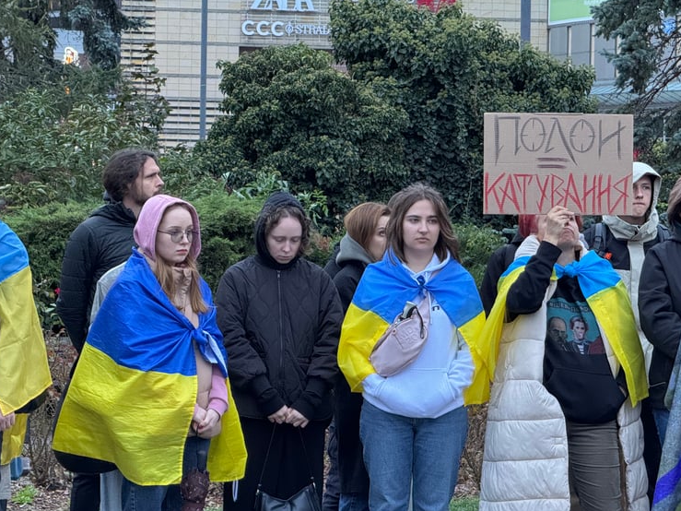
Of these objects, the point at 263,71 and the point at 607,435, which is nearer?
the point at 607,435

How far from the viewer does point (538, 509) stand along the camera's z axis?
6.15 metres

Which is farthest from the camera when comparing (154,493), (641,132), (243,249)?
(641,132)

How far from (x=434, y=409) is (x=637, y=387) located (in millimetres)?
953

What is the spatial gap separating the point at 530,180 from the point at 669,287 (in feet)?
2.70

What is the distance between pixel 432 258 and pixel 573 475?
47.9 inches

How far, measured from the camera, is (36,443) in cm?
1006

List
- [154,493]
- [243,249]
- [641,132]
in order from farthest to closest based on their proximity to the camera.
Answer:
[641,132] > [243,249] > [154,493]

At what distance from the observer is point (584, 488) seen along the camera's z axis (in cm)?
625

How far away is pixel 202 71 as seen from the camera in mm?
41738

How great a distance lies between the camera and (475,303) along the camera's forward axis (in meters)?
6.48

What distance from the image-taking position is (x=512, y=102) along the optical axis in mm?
21868

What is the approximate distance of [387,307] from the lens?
6395mm

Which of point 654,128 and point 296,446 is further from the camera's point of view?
point 654,128

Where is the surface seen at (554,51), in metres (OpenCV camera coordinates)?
(9.05, -8.64, 58.18)

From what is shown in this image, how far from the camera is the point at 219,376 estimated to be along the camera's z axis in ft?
20.0

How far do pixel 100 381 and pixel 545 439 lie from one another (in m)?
1.98

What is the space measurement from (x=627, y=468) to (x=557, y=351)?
2.05 ft

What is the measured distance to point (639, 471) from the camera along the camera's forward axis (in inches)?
249

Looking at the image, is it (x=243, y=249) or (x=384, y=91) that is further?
(x=384, y=91)

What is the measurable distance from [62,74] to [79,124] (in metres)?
10.2

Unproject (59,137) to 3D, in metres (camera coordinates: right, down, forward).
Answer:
(-3.09, -1.29, 15.26)

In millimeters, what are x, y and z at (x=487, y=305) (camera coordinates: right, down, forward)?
(735, 252, 6877)
